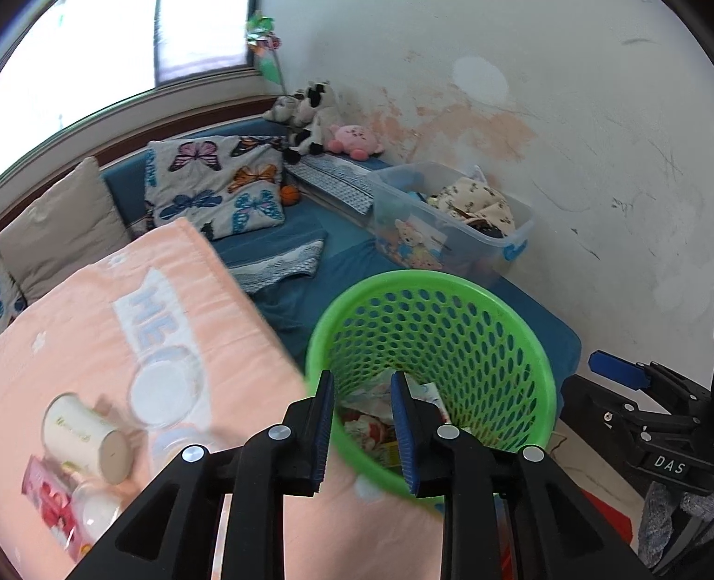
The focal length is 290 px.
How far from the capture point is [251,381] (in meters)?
0.24

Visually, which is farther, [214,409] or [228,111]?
[228,111]

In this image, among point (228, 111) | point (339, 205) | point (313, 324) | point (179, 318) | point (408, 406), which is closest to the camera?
point (408, 406)

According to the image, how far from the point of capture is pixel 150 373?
23.3 centimetres

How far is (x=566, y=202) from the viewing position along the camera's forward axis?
60.0cm

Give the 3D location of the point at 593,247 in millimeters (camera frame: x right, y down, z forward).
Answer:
(646, -130, 580)

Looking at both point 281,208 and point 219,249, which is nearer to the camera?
point 219,249

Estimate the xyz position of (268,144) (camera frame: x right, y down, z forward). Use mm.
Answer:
(-371, -618, 1059)

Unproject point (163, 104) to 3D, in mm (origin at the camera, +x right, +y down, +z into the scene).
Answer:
(-1163, -1144, 1157)

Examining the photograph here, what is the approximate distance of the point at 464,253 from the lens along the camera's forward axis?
633 mm

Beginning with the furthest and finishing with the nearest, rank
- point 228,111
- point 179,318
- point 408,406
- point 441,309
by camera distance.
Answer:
point 228,111
point 441,309
point 179,318
point 408,406

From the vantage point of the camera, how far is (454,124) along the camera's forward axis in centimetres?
77.1

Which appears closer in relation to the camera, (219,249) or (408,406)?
(408,406)

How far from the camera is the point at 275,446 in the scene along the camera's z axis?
6.7 centimetres

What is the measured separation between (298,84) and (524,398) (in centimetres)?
162.2

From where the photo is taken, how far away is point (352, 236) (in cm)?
96.6

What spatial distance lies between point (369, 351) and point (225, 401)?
8.99 inches

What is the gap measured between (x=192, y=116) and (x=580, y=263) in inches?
67.86

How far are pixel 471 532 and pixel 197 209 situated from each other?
1132 millimetres

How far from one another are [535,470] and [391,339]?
0.35m

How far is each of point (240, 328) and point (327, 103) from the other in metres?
1.10

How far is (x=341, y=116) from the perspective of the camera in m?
1.10

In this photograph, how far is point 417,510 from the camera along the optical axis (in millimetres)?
164
